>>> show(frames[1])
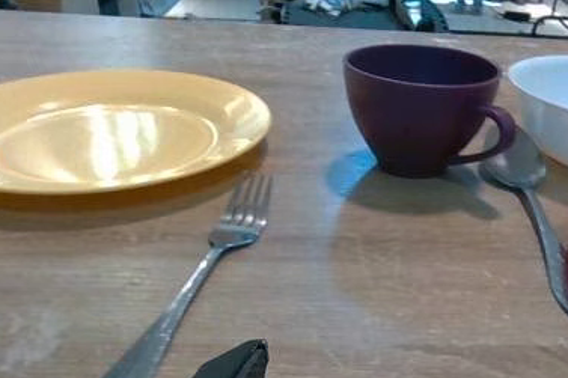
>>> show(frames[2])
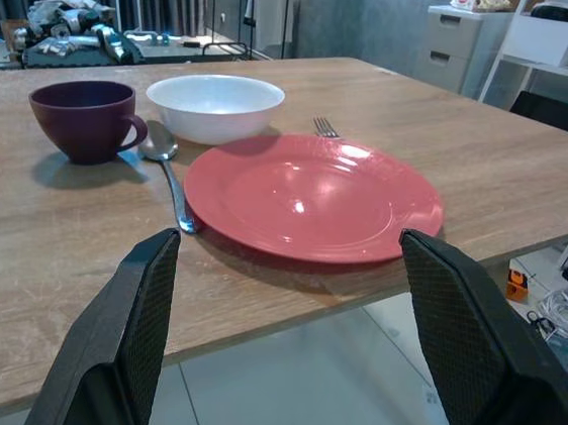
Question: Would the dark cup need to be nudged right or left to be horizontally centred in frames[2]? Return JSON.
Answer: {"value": "right"}

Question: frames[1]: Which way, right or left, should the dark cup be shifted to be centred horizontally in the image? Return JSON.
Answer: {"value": "left"}

